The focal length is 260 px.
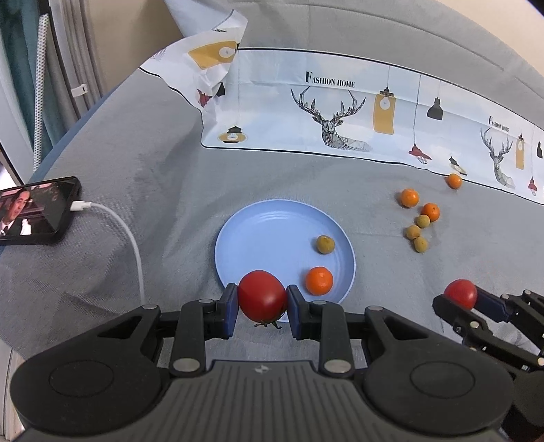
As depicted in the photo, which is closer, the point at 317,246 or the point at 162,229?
the point at 162,229

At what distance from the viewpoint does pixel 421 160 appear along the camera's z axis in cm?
56.6

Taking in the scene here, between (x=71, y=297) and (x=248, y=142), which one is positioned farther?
(x=248, y=142)

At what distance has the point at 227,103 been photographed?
589 millimetres

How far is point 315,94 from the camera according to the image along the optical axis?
0.577 m

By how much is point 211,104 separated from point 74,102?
1.543 ft

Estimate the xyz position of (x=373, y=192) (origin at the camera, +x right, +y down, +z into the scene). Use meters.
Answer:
(0.199, -0.057, 0.476)

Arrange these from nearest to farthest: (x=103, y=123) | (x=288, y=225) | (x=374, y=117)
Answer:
(x=103, y=123) → (x=288, y=225) → (x=374, y=117)

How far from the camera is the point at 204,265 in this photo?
33.7cm

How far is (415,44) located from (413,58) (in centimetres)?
4.2

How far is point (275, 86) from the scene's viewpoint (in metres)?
0.566

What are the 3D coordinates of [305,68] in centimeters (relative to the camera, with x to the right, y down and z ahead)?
(8.3, -36.8, 53.7)

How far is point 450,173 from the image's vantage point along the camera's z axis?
1.806ft

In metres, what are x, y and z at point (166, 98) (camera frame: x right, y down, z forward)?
(-0.176, -0.209, 0.374)

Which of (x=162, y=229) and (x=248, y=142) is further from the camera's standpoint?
(x=248, y=142)

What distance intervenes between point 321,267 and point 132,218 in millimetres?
242

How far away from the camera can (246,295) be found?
0.446ft

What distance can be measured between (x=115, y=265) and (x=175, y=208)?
0.168 metres

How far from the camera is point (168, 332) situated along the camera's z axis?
0.089 metres

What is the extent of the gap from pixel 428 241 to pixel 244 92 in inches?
20.71

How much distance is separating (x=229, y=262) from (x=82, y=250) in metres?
0.195

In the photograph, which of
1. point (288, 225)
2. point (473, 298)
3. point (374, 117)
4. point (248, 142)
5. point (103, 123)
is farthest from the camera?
point (374, 117)

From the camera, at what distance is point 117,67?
2.198ft
